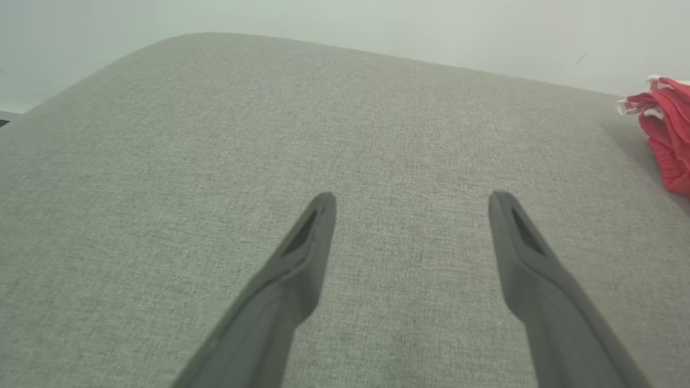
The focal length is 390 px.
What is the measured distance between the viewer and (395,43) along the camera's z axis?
0.628 metres

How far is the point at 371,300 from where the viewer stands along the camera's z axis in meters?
0.195

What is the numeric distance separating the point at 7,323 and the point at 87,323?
36 millimetres

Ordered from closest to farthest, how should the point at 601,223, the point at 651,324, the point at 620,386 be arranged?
the point at 620,386, the point at 651,324, the point at 601,223

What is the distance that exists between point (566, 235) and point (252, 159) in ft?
0.696

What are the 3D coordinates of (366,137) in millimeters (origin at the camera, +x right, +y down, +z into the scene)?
(17, -43, 291)

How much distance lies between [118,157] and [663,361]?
34.7 centimetres

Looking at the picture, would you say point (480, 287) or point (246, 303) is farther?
point (480, 287)

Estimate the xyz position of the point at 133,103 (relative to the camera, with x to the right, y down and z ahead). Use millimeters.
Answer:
(-169, -74, 336)

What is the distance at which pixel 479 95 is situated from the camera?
369mm

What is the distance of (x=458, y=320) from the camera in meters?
0.186

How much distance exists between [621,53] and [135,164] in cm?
68.9

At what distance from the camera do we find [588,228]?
0.225 m

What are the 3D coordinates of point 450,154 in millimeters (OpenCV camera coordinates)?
(79, -30, 278)

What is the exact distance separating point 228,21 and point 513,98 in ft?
1.624

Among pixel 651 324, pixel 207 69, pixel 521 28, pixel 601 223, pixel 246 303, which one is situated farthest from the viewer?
pixel 521 28

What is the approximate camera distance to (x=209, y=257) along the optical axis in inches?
8.46

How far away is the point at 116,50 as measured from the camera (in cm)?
72.4

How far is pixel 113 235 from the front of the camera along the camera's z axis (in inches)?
8.91

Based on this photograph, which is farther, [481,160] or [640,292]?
[481,160]

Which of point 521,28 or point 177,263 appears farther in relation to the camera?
point 521,28

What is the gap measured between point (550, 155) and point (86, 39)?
78.7cm

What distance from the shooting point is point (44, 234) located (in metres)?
0.228
